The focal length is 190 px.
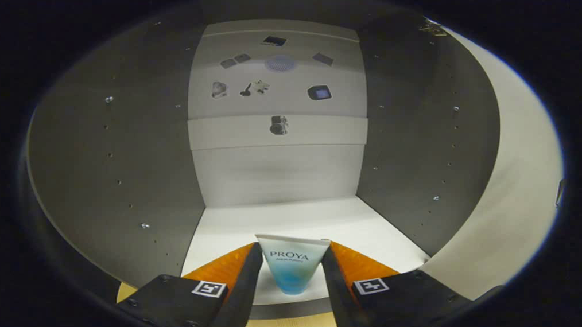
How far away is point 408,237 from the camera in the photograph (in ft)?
0.853

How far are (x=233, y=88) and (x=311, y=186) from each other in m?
0.311

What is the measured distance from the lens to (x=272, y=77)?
0.366 m

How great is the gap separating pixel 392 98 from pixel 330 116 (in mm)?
148

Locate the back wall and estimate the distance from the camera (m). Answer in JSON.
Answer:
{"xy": [278, 174], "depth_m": 0.423}

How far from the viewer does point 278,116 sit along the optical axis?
0.388m

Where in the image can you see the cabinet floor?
[319,220]

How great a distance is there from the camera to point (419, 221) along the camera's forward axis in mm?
238

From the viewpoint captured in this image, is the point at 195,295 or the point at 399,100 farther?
the point at 399,100

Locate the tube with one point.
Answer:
(292,263)

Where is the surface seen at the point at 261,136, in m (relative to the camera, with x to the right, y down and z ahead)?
(-0.062, -0.067, 0.393)

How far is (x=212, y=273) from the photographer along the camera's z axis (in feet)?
0.277

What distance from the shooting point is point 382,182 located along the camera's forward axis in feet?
1.181

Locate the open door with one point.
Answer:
[515, 168]

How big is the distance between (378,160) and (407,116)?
13.6 cm

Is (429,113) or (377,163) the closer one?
(429,113)

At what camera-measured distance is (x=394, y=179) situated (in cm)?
31.9

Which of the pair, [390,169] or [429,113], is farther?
[390,169]

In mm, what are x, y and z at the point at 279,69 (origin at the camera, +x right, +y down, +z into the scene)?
(-24, -236, 364)

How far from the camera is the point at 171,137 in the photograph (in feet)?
0.885

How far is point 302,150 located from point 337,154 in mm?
84
